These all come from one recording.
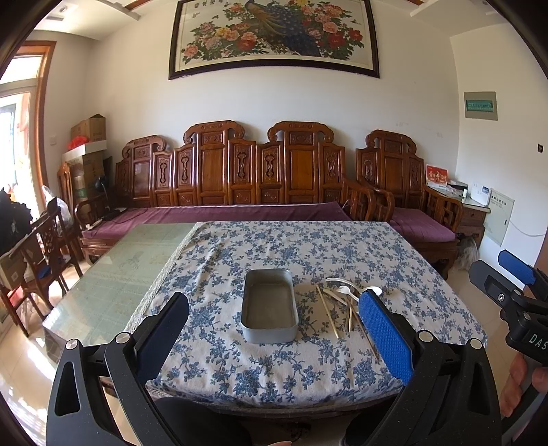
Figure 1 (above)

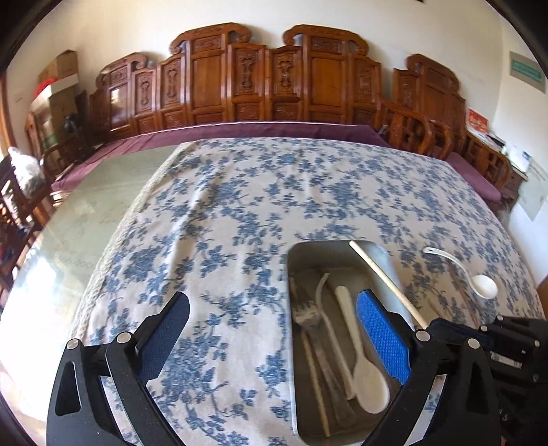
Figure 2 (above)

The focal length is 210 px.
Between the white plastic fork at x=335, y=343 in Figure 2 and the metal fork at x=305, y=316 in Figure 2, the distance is 5 centimeters.
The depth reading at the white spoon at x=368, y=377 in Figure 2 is 16 centimeters.
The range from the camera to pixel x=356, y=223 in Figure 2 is 34 centimeters.
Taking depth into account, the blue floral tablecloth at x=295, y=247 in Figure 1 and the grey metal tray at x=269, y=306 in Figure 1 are 32 centimeters apart.
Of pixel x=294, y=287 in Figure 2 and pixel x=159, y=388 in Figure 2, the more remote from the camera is pixel x=294, y=287 in Figure 2.
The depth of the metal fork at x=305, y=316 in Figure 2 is 21 centimeters.
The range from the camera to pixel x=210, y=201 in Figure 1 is 165 centimeters.
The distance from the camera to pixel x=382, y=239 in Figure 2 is 31 centimeters.
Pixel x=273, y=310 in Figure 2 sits 23 centimeters from the camera.
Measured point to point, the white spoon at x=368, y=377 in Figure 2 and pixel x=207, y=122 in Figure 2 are 136 centimeters apart.
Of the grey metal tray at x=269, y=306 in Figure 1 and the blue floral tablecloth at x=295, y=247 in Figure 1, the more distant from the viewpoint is the blue floral tablecloth.
